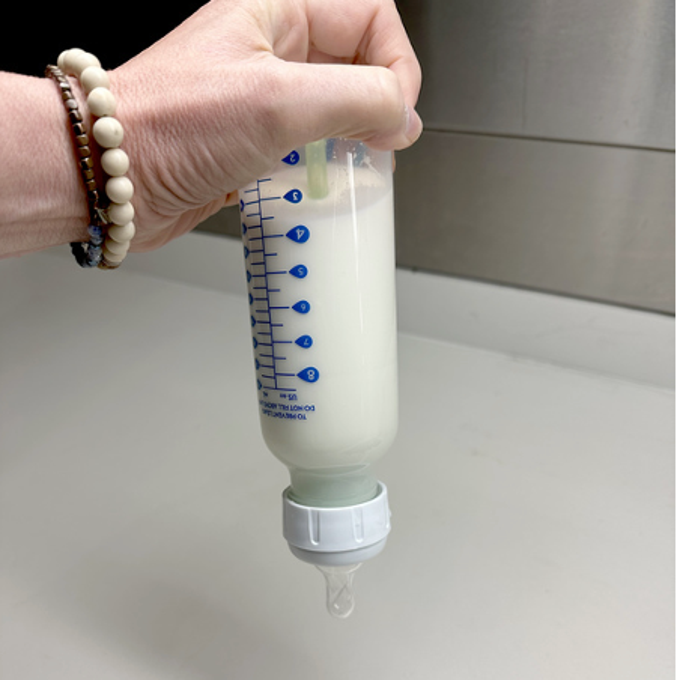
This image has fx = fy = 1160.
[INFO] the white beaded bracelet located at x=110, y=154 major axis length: 0.075 m
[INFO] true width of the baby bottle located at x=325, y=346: 0.052 m
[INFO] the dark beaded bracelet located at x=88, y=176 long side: 0.072 m
